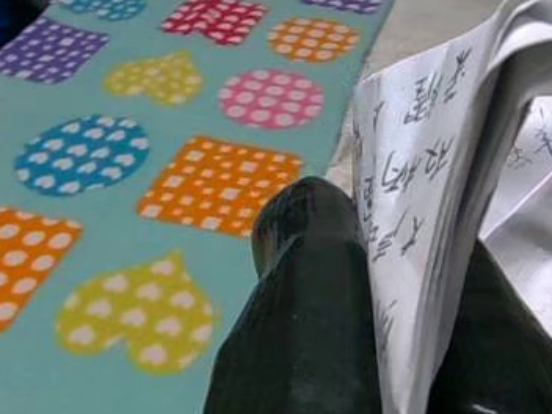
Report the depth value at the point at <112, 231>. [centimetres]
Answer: 60.5 cm
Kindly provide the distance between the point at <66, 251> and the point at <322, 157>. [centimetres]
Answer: 27.7 cm
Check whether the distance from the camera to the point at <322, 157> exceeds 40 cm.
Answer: Yes
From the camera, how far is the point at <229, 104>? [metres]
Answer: 0.767 m
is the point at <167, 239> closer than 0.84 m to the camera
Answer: Yes
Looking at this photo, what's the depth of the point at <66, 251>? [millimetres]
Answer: 586 mm
